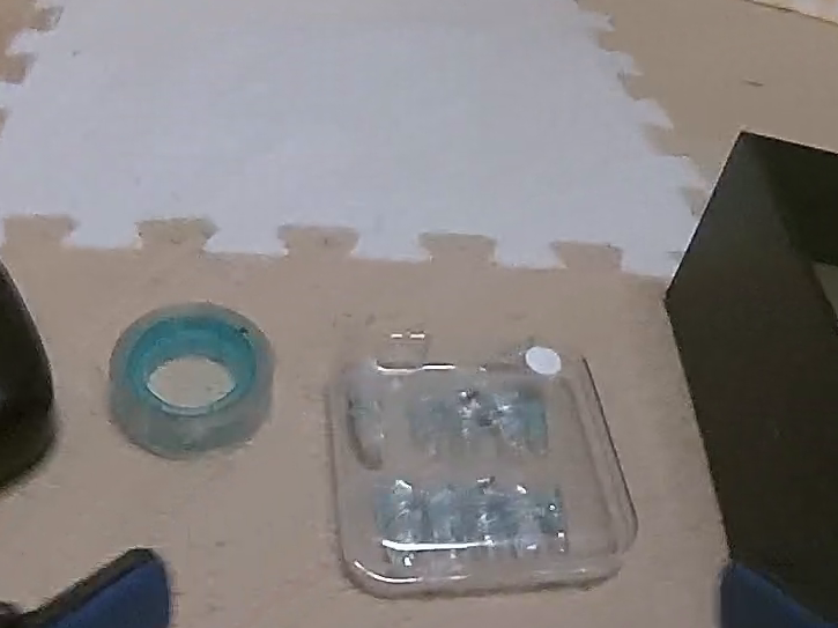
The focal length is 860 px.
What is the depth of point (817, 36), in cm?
51.3
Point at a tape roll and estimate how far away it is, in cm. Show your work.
Position in the image: (201, 330)
Edges: (110, 380), (271, 380)
Apparent size = 271 − 110 = 161 px
True size ≈ 4.2 cm
Depth = focal length × true size / apparent size = 860 × 4.2 / 161 = 22.4 cm
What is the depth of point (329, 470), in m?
0.216
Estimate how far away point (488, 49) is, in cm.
39.1
